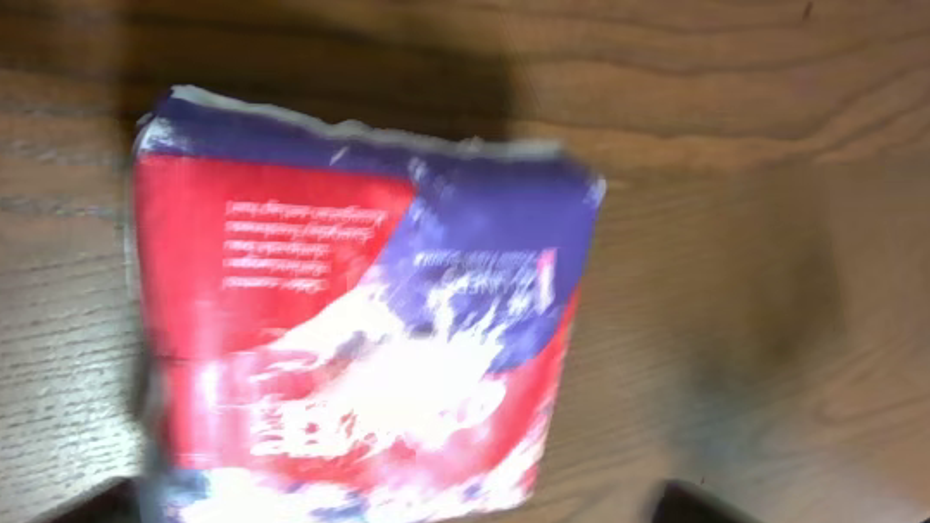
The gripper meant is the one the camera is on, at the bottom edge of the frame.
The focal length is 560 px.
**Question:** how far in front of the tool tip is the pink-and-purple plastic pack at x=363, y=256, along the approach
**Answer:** 2.3 inches

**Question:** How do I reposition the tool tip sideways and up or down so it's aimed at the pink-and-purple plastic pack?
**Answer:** left 0.3 inches, up 1.0 inches

